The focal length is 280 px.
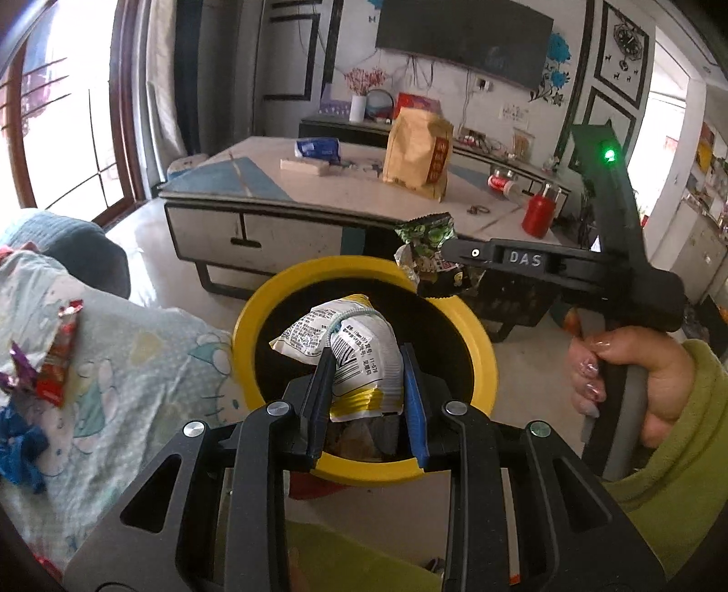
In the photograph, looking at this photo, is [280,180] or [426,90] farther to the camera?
[426,90]

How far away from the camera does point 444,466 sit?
0.064 m

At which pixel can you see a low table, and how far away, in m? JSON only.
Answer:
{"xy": [319, 201], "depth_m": 0.669}

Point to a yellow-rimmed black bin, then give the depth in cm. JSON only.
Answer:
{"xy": [255, 319], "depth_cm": 26.5}

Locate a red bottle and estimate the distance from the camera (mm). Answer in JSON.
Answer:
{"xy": [539, 216], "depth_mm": 694}

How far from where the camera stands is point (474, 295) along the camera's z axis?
0.774 metres

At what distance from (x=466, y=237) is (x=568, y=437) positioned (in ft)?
2.593

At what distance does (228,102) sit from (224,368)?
2.237 metres

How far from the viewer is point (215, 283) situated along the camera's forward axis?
3.106 feet

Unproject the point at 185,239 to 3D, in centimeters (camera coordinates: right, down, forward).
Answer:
(-58.3, -16.5, 77.0)

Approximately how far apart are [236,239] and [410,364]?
2.559 ft

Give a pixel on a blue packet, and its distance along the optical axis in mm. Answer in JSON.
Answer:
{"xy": [319, 148], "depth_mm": 872}

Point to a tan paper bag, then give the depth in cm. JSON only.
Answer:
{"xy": [419, 155], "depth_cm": 69.3}

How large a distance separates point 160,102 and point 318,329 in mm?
1924

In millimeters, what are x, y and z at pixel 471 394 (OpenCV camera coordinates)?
(110, 108, 261)

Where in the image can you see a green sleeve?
[694,455]

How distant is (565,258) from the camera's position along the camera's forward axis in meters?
0.107

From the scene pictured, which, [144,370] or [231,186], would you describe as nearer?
[144,370]

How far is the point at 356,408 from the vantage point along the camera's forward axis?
102 millimetres

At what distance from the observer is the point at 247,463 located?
53 millimetres

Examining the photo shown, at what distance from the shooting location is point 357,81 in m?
1.593

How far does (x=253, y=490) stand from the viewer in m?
0.045

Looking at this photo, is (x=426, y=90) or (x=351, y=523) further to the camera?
(x=426, y=90)
